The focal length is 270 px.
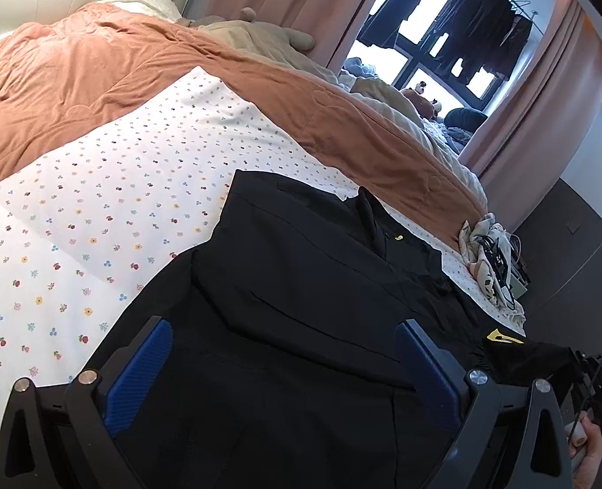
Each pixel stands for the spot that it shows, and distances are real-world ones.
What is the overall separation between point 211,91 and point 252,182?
264mm

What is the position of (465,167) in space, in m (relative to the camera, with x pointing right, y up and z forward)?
(0.646, 0.295, 0.886)

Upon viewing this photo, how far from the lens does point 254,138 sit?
1.671ft

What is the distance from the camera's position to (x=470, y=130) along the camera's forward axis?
149.9 cm

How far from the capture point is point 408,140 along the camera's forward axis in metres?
0.660

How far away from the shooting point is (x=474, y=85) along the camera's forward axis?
1.694m

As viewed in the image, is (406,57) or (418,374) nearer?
(418,374)

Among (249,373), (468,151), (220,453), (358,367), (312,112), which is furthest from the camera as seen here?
(468,151)

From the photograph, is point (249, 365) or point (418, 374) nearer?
point (418, 374)

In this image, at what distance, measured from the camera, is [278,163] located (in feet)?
1.628

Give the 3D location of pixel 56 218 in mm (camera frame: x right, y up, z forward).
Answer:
(-239, 26, 185)

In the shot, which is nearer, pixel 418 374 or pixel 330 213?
pixel 418 374

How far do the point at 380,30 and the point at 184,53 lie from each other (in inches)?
55.96

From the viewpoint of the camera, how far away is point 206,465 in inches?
4.84

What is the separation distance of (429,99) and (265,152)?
6.897 ft

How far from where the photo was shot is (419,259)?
48.6cm

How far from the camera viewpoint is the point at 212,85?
0.471 metres

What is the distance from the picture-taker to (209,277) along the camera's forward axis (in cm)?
22.9

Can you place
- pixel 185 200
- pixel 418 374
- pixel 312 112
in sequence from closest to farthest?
pixel 418 374 → pixel 185 200 → pixel 312 112

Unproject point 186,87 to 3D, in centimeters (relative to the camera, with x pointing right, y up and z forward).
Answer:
(-22.9, 32.4, 45.0)

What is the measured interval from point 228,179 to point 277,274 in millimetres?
192

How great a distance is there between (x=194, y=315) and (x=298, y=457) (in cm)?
13.9

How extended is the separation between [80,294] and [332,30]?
137.2 centimetres
